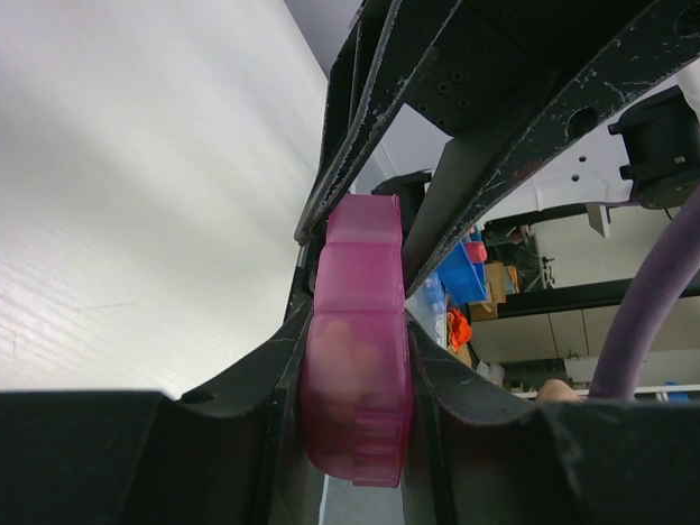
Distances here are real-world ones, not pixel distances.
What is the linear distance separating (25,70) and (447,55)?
0.258m

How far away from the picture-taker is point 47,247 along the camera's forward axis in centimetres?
25.6

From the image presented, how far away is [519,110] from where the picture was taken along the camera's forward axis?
133 millimetres

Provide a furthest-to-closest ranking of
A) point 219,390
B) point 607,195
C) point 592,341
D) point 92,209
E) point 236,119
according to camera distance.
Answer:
point 592,341 > point 236,119 > point 607,195 > point 92,209 > point 219,390

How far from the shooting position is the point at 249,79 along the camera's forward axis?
0.480 m

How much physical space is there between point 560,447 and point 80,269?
0.301m

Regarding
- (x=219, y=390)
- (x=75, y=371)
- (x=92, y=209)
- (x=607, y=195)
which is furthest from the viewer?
(x=607, y=195)

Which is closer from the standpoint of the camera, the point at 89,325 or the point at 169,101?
the point at 89,325

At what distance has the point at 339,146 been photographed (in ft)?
0.526

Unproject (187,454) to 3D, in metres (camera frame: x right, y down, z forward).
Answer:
(-0.018, 0.021, 0.047)

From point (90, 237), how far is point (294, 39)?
17.14 inches

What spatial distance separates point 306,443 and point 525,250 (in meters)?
5.267

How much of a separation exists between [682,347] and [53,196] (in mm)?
5062

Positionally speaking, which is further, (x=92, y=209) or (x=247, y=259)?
(x=247, y=259)

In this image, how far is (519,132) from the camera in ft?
0.423

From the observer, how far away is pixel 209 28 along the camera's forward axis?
431 mm

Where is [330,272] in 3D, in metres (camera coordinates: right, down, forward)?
(-0.005, 0.003, 0.117)

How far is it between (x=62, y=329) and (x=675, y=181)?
478 millimetres

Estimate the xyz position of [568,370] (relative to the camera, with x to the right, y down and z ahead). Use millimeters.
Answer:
(2480, 1230, 4937)

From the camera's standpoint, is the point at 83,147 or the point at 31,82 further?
the point at 83,147

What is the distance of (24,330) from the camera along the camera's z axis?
0.781ft

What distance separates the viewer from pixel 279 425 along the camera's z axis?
0.080 m

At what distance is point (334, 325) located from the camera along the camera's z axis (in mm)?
102
